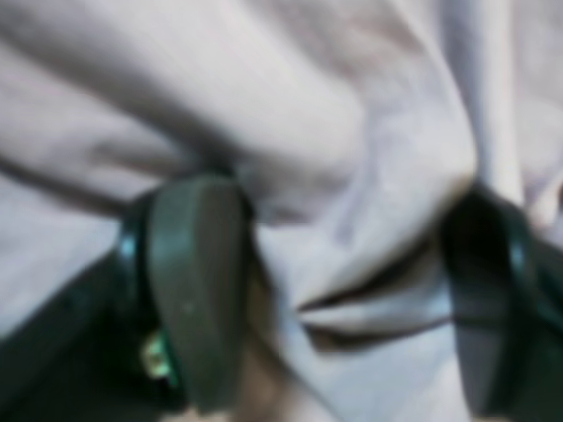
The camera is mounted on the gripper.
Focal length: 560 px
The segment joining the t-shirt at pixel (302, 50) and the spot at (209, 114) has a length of 2.1cm.
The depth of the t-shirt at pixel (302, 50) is 10.4cm.
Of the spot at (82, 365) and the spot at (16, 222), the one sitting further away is the spot at (16, 222).
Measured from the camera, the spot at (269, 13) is 10.3cm away.
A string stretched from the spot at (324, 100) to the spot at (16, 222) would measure 6.2cm.
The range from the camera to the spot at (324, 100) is 10.3cm.
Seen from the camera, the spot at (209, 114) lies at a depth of 10.2cm.
